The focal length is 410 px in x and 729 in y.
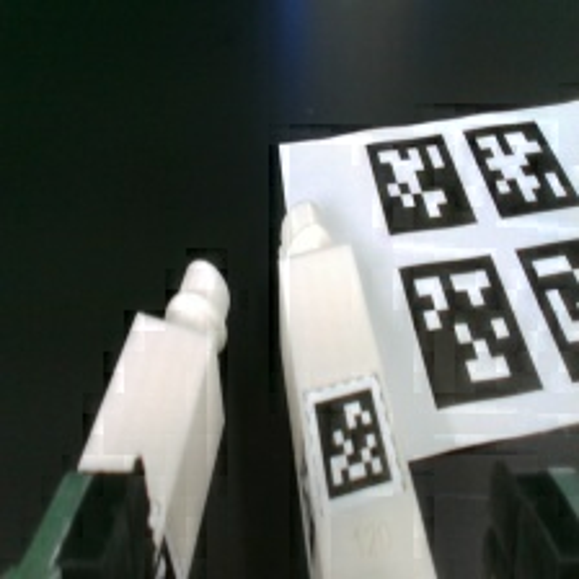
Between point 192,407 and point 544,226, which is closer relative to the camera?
point 192,407

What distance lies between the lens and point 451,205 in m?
0.224

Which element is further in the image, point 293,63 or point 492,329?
point 293,63

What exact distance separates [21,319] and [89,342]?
0.036 metres

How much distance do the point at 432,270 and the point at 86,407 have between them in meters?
0.162

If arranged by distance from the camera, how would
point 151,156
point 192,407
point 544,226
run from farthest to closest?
1. point 151,156
2. point 544,226
3. point 192,407

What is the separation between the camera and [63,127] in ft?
0.856

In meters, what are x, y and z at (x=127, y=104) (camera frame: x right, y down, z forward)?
(-0.110, -0.067, 0.271)

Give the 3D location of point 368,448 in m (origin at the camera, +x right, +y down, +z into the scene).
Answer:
(0.023, 0.029, 0.128)

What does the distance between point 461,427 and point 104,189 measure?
0.199m

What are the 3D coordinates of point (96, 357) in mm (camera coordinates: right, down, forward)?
(-88, 18, 183)

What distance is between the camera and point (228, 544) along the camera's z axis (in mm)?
147

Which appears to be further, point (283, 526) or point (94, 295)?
point (94, 295)

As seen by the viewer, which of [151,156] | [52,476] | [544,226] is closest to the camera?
[52,476]

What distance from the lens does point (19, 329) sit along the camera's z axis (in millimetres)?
190

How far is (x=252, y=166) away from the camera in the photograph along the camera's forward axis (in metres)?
0.242

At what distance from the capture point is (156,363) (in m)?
0.142

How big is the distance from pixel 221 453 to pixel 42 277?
112 mm

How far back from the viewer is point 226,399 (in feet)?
0.569

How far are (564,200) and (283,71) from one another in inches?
7.05

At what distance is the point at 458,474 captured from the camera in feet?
0.518

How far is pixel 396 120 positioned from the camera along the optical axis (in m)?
0.260

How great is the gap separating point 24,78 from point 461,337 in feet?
0.986
